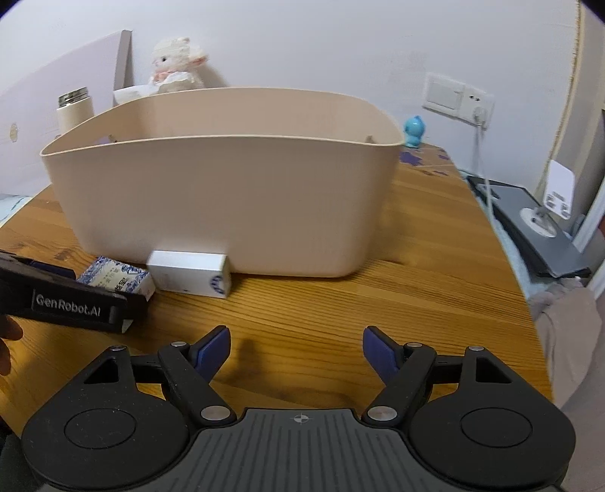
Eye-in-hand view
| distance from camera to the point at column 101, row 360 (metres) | 0.071 |
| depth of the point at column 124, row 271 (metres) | 0.187 |
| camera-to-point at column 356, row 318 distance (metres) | 0.204 |
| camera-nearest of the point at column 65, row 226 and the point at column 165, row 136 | point at column 65, row 226 |
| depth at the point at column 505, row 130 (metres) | 0.493 |
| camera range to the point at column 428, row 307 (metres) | 0.214 |
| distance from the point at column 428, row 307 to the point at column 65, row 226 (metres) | 0.410 |
